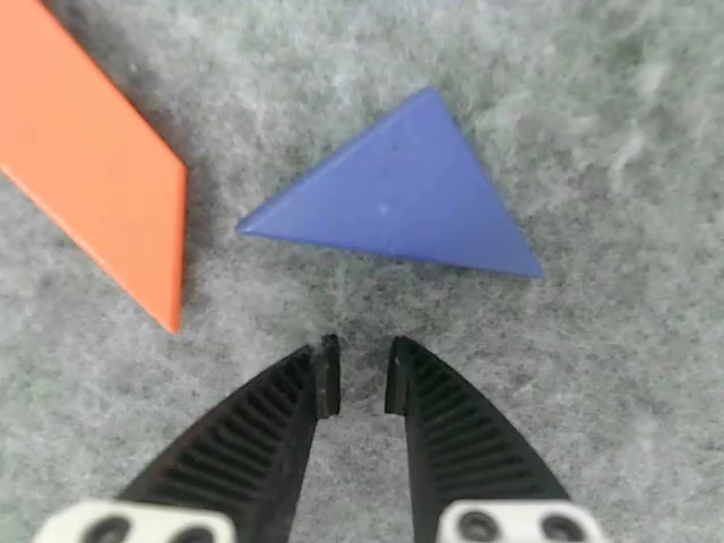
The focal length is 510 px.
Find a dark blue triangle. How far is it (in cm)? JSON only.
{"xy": [402, 204], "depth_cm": 10.2}
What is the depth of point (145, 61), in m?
0.104
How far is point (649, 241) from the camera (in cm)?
12.1
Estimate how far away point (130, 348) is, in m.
0.119
